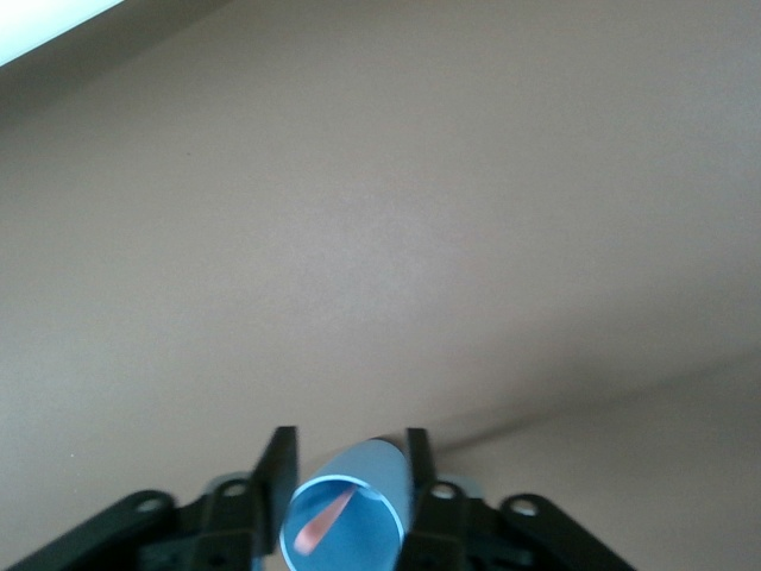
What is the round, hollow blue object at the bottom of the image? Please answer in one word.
Cup
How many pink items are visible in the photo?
There is one pink item visible.
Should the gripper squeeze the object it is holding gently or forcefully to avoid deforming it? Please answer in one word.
Gently
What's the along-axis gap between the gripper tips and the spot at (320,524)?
4.4 inches
